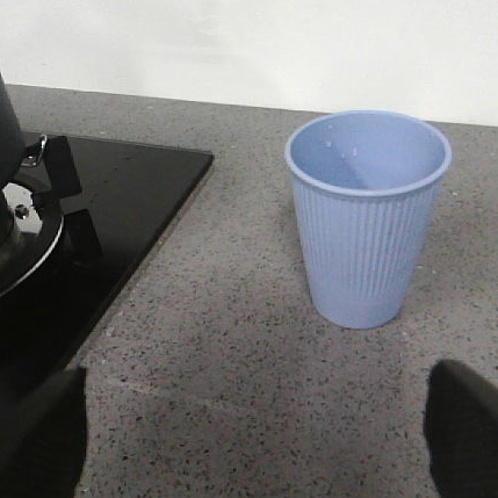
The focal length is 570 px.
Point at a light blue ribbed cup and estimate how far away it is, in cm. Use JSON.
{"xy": [368, 170], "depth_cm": 32.6}
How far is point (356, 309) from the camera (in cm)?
31.7
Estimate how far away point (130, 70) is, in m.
0.58
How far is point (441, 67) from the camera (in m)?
0.48
